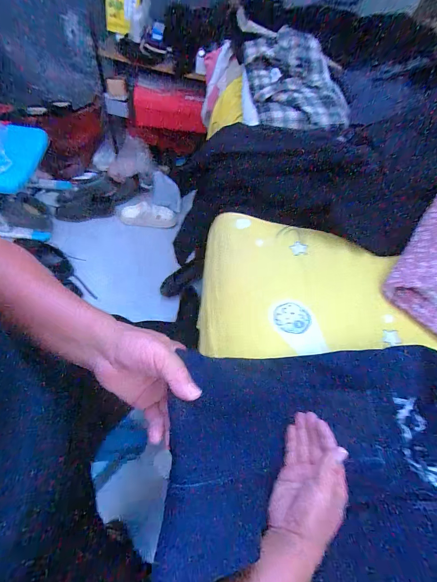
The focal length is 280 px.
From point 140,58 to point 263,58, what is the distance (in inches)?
21.66

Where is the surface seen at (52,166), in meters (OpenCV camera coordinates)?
(-0.792, -0.594, 1.324)

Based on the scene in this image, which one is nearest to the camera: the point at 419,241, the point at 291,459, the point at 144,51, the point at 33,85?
the point at 291,459

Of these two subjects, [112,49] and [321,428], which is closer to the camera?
[321,428]

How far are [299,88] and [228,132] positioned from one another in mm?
216

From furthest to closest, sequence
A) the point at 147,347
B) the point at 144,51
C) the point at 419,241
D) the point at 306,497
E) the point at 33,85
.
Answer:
the point at 33,85 > the point at 144,51 > the point at 419,241 > the point at 306,497 > the point at 147,347

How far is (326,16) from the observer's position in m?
0.73

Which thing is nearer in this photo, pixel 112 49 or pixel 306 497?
pixel 306 497

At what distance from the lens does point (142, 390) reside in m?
0.33

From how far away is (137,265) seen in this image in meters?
1.46

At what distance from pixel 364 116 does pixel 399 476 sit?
80.9 cm

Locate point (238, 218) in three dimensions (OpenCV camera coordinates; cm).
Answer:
(4.6, -16.9, 64.5)

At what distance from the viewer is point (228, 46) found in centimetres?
91.5

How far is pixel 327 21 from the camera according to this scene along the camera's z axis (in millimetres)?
744

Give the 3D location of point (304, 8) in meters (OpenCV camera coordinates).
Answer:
(0.220, -0.722, 0.708)

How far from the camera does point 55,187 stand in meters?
1.32

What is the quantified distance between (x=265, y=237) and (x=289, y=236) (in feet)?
0.19

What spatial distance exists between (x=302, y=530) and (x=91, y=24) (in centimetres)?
153.7

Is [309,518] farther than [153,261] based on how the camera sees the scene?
No

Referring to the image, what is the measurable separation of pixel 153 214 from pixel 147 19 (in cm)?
68.8

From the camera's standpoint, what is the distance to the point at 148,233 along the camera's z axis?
138.0 cm

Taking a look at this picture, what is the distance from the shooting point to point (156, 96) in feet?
3.98

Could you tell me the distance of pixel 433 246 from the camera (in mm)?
582
